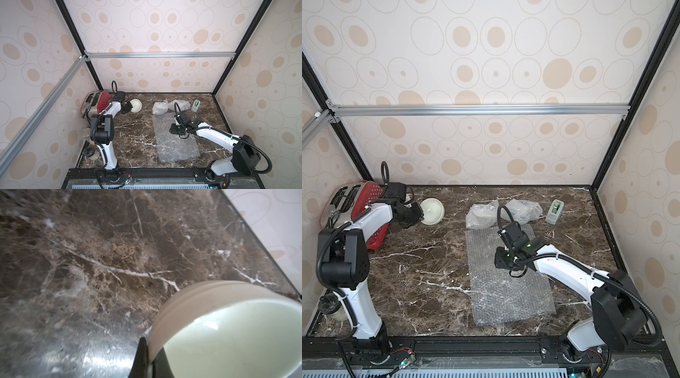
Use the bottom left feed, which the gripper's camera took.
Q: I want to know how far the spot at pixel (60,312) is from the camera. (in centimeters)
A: 12.8 cm
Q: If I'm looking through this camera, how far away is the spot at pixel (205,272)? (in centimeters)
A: 22.1 cm
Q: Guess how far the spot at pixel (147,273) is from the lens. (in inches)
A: 6.6 in
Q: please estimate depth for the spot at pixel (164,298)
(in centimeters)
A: 18.6 cm
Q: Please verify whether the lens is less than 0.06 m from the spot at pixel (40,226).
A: nope
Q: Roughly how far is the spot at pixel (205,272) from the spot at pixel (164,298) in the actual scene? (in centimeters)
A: 10.7 cm
